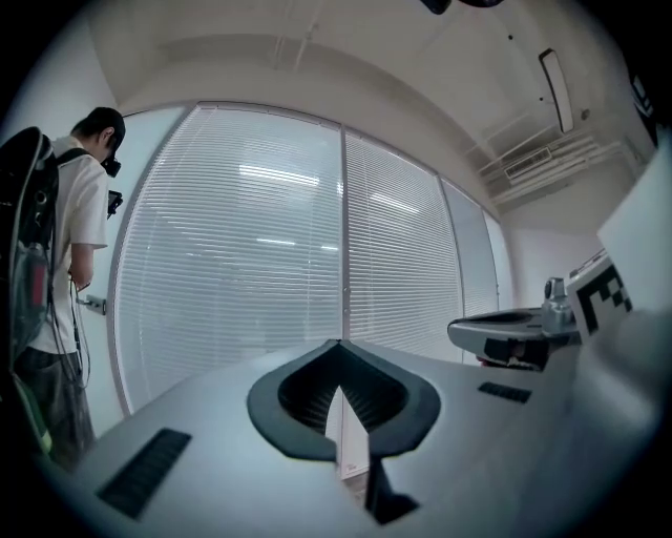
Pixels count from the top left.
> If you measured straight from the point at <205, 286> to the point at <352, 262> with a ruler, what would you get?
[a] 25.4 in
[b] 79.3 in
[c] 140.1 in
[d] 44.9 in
a
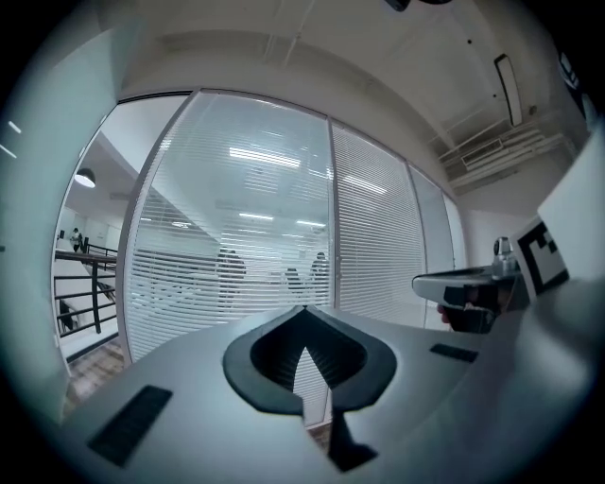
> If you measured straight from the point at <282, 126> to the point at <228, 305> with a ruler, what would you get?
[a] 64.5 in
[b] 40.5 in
b
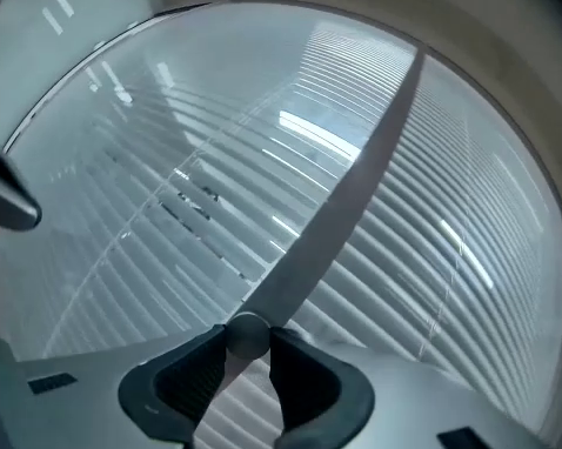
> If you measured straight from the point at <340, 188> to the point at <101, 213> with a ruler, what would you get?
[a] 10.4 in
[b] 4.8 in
a
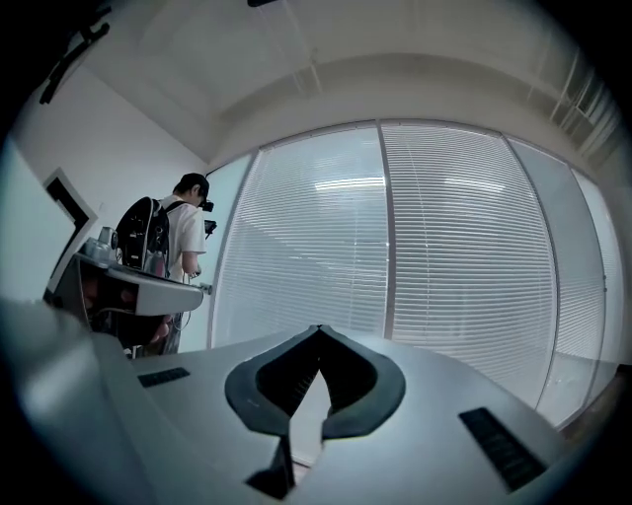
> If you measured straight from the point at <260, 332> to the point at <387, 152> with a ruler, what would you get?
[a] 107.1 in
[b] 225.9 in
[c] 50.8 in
c
